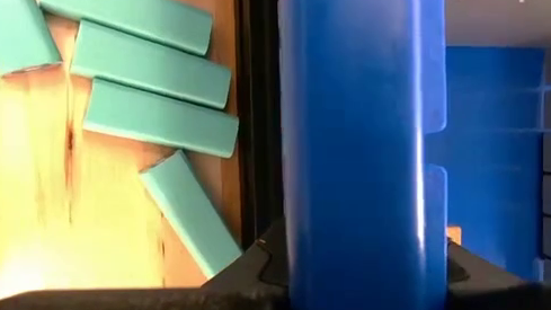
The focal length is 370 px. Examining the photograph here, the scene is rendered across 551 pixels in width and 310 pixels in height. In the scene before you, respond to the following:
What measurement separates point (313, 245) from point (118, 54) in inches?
6.13

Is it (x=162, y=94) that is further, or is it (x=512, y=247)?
(x=512, y=247)

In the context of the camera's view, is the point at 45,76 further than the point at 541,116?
No

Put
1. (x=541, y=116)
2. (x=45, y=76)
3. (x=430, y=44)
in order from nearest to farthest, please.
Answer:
(x=430, y=44), (x=45, y=76), (x=541, y=116)

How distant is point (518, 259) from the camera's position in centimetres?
26.8

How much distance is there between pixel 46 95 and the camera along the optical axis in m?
0.174

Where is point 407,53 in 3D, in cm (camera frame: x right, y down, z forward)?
(1.9, -1.5, 5.1)

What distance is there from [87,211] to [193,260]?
0.060m

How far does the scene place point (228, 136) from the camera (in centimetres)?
20.2

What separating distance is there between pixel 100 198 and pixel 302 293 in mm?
160

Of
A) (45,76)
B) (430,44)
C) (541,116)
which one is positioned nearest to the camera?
(430,44)

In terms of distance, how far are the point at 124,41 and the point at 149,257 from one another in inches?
4.30

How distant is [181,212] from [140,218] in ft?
0.069

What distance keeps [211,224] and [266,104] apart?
0.072 meters

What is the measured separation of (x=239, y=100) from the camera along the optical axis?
207 millimetres

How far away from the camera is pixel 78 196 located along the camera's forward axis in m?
0.183

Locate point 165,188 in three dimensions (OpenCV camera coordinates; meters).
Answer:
(-0.055, 0.017, 0.191)

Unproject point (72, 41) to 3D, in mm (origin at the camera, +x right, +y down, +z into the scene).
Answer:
(-92, -52, 175)

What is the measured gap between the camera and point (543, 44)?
0.792 ft

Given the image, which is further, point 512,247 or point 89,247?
point 512,247

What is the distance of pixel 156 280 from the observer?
20.0 cm

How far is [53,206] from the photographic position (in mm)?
179

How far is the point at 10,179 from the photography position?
0.563 ft
